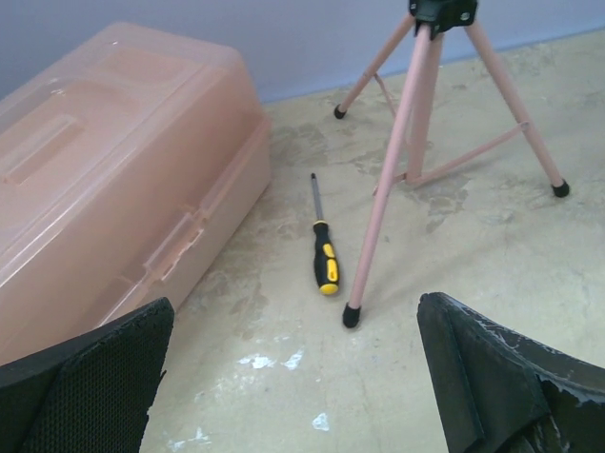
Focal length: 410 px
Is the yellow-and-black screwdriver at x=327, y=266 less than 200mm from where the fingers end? nope
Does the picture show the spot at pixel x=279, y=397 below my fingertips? yep
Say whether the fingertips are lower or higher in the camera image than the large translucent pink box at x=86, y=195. lower
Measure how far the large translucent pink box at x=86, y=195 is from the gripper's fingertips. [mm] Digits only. 267
